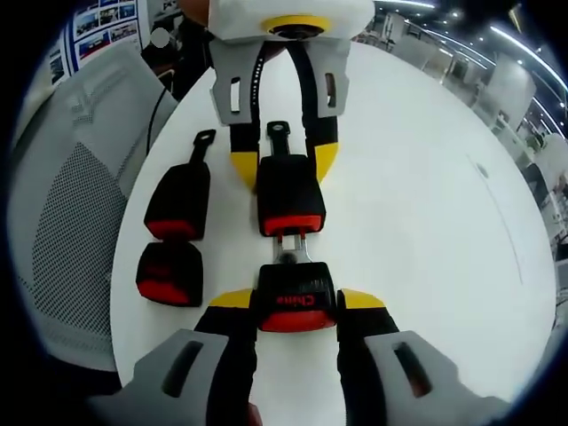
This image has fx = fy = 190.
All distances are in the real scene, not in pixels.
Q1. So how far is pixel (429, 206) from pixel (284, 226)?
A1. 7.1 inches

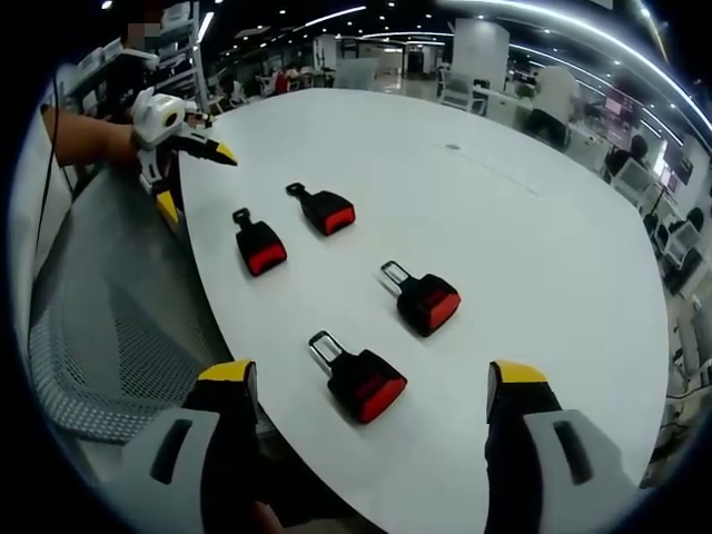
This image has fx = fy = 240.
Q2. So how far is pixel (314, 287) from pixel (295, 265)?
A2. 1.7 inches

